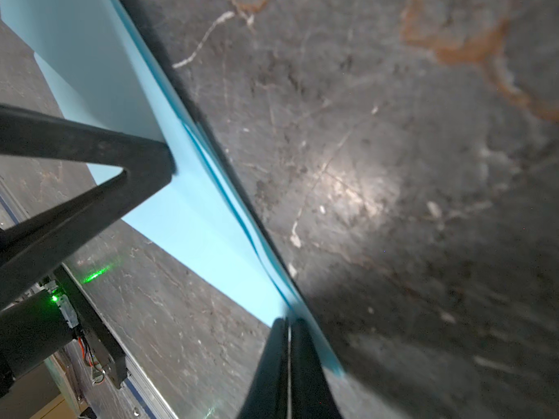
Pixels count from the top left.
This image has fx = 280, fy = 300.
1. Need to align with the paper @ (187, 217): what's my horizontal and vertical correction, in centimetres? Reply in plain English.
4.1 cm left and 2.1 cm up, roughly.
2. How far forward along the gripper's pointing direction does the paper @ (187, 217) sit relative to the gripper's fingertips, in centimetres? Reply in plain English.
The paper @ (187, 217): 3.4 cm.
